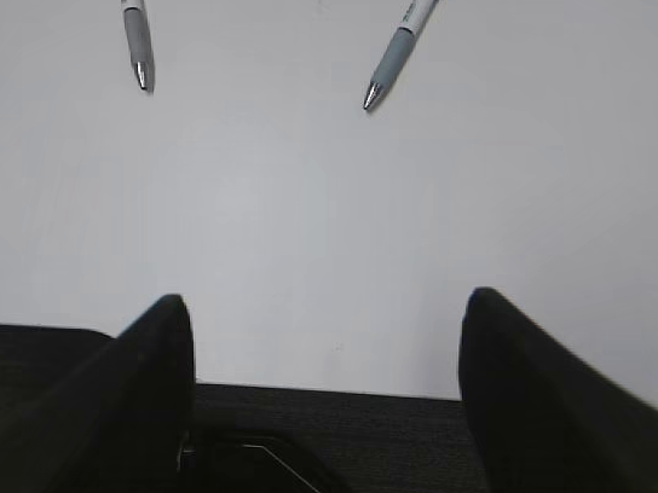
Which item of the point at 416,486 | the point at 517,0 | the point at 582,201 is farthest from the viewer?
the point at 416,486

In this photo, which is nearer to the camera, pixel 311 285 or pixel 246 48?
pixel 311 285

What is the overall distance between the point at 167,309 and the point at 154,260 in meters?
0.23

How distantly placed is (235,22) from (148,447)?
31.8 cm

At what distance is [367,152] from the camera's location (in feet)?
1.10

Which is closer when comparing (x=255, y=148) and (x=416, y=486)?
(x=255, y=148)

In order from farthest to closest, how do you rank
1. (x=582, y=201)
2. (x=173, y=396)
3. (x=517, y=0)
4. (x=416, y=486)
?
(x=416, y=486) > (x=517, y=0) > (x=582, y=201) > (x=173, y=396)

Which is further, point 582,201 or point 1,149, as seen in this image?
point 1,149

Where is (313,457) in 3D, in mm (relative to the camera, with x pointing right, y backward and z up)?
(-25, -997, -344)

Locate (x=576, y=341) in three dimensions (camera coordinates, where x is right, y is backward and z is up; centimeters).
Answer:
(12.5, -30.5, -4.8)

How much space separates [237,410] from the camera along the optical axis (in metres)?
1.02

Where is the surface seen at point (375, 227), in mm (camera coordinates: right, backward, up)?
(26, -326, 10)

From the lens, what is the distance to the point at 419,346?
12.24 inches

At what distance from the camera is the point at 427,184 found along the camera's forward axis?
330 millimetres

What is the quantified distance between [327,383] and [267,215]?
3.81 inches

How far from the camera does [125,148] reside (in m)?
0.35

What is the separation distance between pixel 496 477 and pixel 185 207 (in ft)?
0.87

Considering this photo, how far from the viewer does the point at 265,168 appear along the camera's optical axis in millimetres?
340

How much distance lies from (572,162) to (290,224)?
16.0 cm

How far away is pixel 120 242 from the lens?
1.104 ft

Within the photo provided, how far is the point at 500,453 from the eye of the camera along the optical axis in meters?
0.10

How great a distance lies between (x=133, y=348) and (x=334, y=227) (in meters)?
0.24

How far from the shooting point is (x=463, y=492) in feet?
3.22
